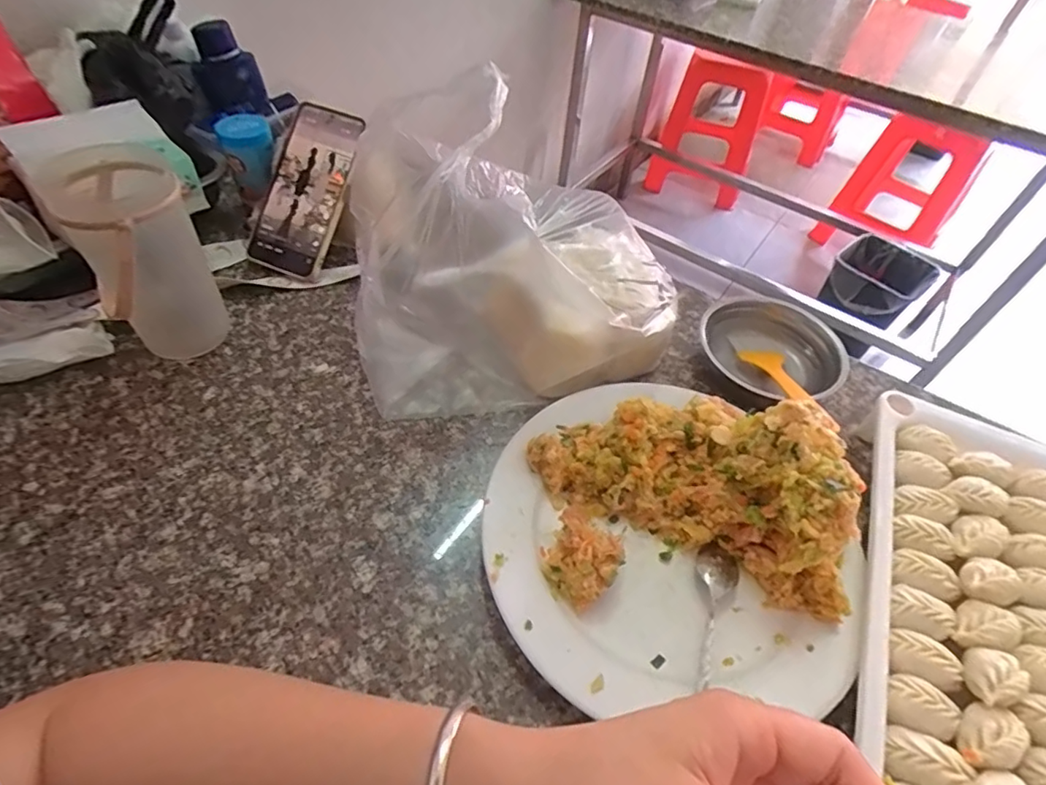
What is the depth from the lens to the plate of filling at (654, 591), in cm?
35.6
